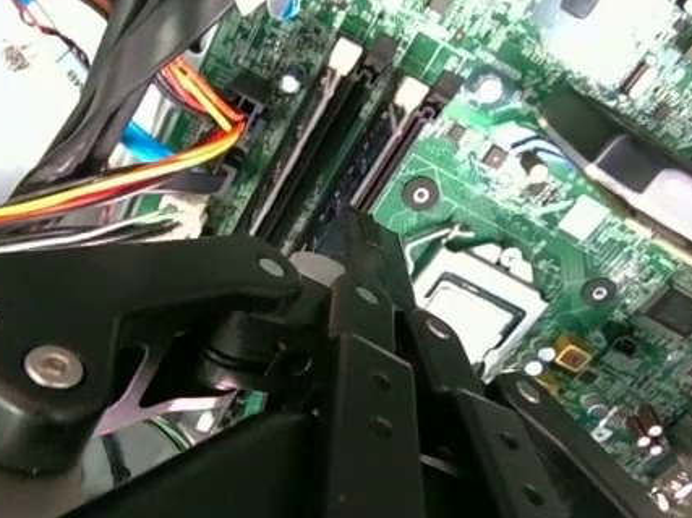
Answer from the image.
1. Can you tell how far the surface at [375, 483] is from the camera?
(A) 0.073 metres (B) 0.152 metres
A
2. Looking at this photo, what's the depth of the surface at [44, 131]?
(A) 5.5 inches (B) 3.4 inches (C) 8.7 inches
C
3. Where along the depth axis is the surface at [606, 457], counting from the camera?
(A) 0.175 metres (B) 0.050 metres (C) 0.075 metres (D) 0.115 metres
D
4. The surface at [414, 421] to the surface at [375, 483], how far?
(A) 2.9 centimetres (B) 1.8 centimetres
B
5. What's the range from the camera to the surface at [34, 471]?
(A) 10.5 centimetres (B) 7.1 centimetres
B
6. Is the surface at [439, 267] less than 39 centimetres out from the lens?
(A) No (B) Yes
B
